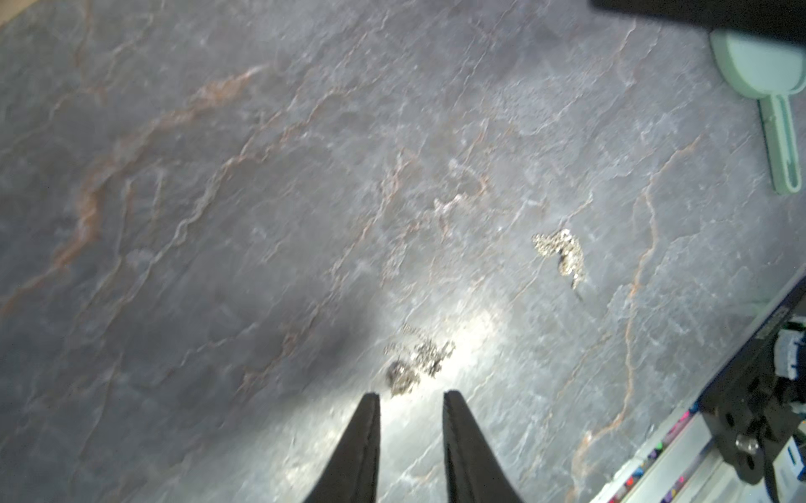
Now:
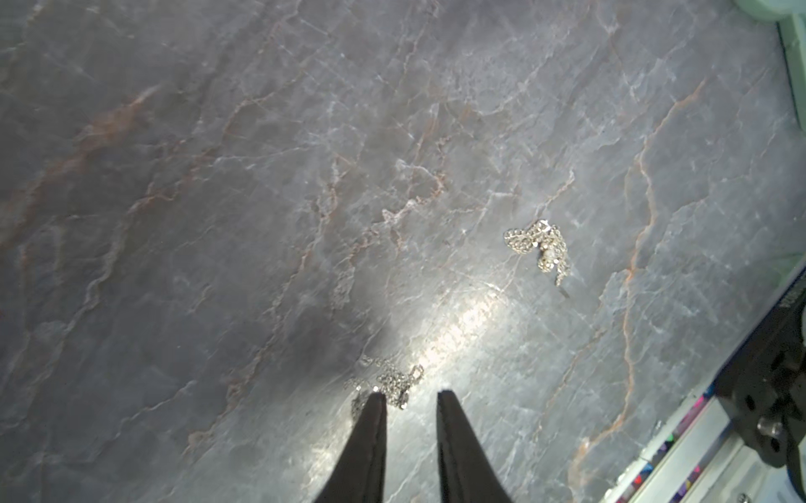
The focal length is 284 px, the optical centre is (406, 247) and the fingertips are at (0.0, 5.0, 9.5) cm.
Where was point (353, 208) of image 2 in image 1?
[410, 194]
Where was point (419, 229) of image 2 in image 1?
[462, 220]
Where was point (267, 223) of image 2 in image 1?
[338, 194]
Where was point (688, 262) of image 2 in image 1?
[682, 286]
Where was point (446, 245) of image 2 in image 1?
[484, 238]
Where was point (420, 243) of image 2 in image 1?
[463, 233]
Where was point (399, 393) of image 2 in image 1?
[433, 363]
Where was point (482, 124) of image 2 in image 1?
[522, 142]
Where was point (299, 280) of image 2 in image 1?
[359, 248]
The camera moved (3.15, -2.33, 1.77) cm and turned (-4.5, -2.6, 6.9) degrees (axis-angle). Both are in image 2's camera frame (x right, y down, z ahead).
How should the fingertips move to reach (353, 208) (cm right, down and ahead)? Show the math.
In image 1: (410, 194)
Lens distortion: small
With the camera's turn undone = (410, 194) rotated by (4.5, 2.6, -6.9) degrees = (415, 170)
Shift in x = 415 - 353 = 62 px
Pixels from centre = 415 - 406 = 9 px
Depth = (focal length * move right - pixels from centre * move ahead) / shift = (284 * 3.15 - 9 * 1.77) / 62 = (894.6 - 15.93) / 62 = 878.67 / 62 = 14.2 cm
Right of the camera: about -2.7 cm
Down from the camera: about -1.8 cm
Offset = (right, down, depth) - fingertips = (-2.7, -1.8, 14.2) - (0.0, 5.0, 9.5) = (-2.7, -6.8, 4.7) cm
Between the fingers? no
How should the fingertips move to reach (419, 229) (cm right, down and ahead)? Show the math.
In image 1: (462, 220)
Lens distortion: small
With the camera's turn undone = (462, 220) rotated by (4.5, 2.6, -6.9) degrees = (471, 189)
Shift in x = 471 - 419 = 52 px
Pixels from centre = 471 - 406 = 65 px
Depth = (focal length * move right - pixels from centre * move ahead) / shift = (284 * 3.15 - 65 * 1.77) / 52 = (894.6 - 115.05) / 52 = 779.55 / 52 = 15.0 cm
Right of the camera = (x - centre x) * depth / focal length = (419 - 406) * 15.0 / 284 = 0.7 cm
Down from the camera = (y - centre y) * depth / focal length = (229 - 247) * 15.0 / 284 = -1.0 cm
Offset = (right, down, depth) - fingertips = (0.7, -1.0, 15.0) - (0.0, 5.0, 9.5) = (0.7, -6.0, 5.5) cm
Between the fingers? no
